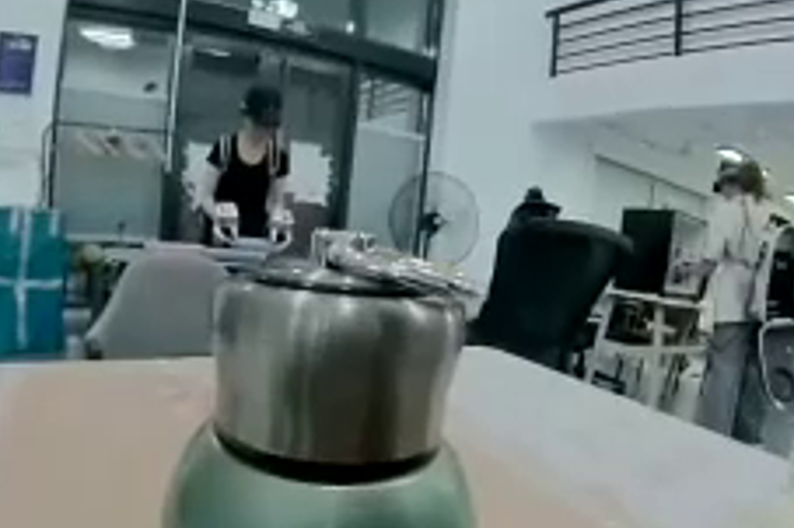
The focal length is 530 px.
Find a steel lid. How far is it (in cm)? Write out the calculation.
Position in the image: (341, 372)
Opposite edges: (215, 353), (456, 353)
Size in the image = 456 - 215 = 241 px
Physical size ~ 4.4 cm
Distance from the camera = focal length * physical size / size in the image = 530 * 4.4 / 241 = 9.7 cm
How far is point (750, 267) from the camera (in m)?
2.248
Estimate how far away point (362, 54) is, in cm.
471.5
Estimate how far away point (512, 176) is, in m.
5.423
